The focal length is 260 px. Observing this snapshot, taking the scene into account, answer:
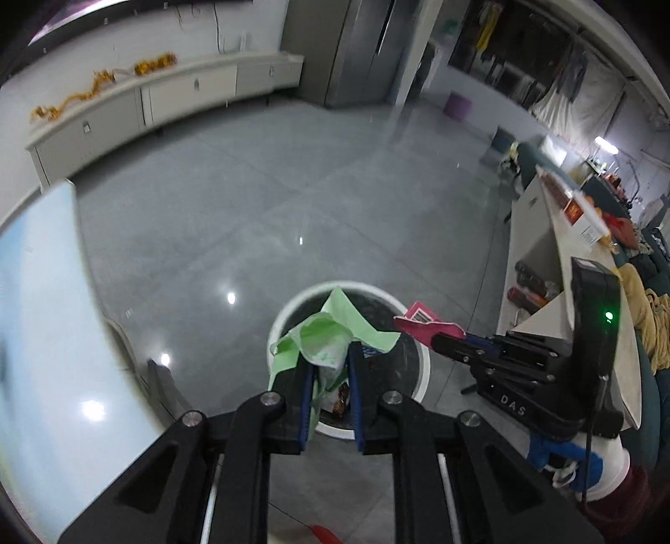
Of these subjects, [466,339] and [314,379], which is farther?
[466,339]

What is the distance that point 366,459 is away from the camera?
0.49 metres

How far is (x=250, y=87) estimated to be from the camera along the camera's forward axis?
4.040ft

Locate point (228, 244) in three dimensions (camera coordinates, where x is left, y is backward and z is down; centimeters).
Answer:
(31.6, -74.3, -11.5)

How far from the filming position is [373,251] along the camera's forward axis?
0.85 meters

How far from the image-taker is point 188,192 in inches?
33.09

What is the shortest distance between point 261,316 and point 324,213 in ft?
1.49

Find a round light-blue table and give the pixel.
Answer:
(42,318)

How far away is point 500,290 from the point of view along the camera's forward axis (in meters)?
0.90

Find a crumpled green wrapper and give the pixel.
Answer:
(335, 331)

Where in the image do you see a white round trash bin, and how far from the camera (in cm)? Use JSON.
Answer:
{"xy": [422, 364], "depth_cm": 37.0}

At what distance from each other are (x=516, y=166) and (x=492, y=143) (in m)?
0.56

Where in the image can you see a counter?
(557, 268)

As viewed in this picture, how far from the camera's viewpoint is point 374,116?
1727 millimetres

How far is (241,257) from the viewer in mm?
726

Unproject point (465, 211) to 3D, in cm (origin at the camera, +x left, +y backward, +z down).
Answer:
(-69.8, -117.2, -36.8)

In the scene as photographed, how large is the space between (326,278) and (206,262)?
0.36m

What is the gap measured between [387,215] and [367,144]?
26.36 inches

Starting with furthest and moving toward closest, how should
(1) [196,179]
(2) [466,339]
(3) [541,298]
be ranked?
(1) [196,179] > (3) [541,298] > (2) [466,339]

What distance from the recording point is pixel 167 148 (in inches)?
38.99

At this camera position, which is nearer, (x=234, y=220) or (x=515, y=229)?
(x=234, y=220)
